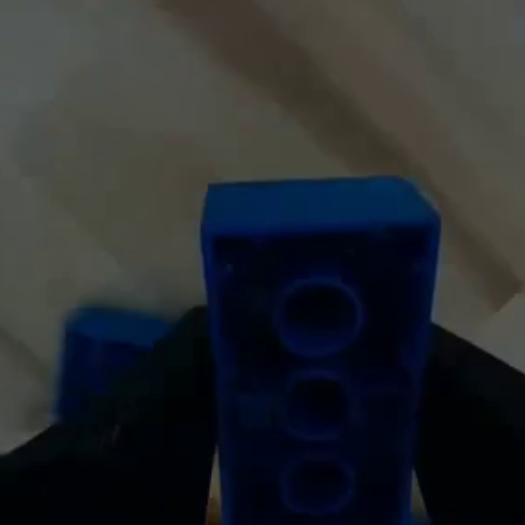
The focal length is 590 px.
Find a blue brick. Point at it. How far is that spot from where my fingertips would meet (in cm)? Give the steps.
Where the fingertips would meet: at (315, 332), depth ≈ 10.9 cm
Blue brick: at (318, 245), depth ≈ 7.7 cm
Forward = object depth - fingertip depth = 7.7 - 10.9 = -3.2 cm
Right of the fingertips ≈ -0.3 cm
Down from the fingertips ≈ -1.7 cm
Distance = √(forward² + right² + down²) = √((-3.2)² + (-0.3)² + (-1.7)²) = 3.6 cm
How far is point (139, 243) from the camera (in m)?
0.199
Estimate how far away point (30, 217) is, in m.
0.198
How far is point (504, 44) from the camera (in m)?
0.183
